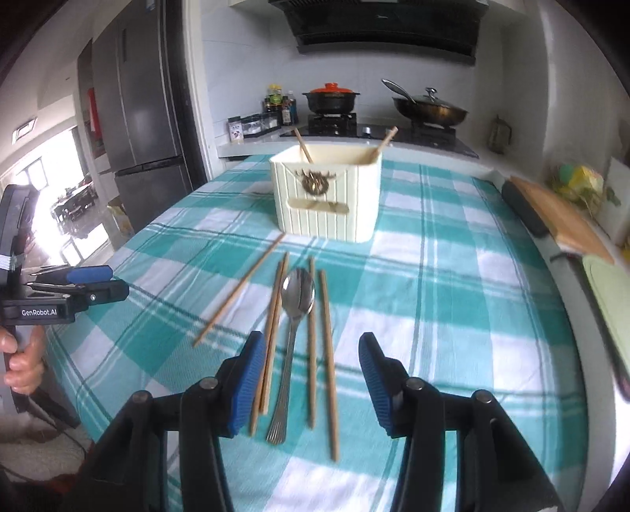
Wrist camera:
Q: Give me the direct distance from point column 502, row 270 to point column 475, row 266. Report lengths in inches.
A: 2 in
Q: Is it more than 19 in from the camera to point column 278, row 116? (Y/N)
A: Y.
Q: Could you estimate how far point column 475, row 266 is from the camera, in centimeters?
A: Close to 31 cm.
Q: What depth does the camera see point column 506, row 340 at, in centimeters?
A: Roughly 21 cm.
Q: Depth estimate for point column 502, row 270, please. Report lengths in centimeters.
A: Roughly 30 cm.
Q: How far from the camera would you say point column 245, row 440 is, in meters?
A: 0.17 m or so.
